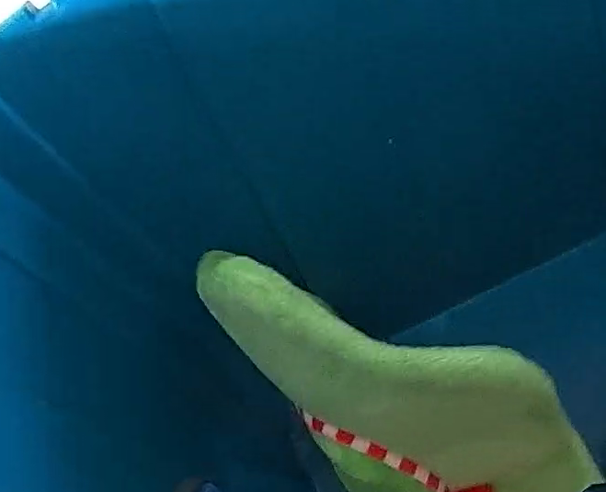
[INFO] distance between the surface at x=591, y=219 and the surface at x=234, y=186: 21.3 cm
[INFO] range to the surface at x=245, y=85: 21.1 cm
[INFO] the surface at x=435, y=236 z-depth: 28.9 cm
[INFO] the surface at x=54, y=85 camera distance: 18.8 cm
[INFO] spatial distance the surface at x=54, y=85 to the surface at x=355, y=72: 11.5 cm
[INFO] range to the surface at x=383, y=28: 20.8 cm
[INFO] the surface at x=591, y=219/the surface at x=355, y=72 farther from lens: the surface at x=591, y=219
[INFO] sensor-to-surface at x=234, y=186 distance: 24.0 cm
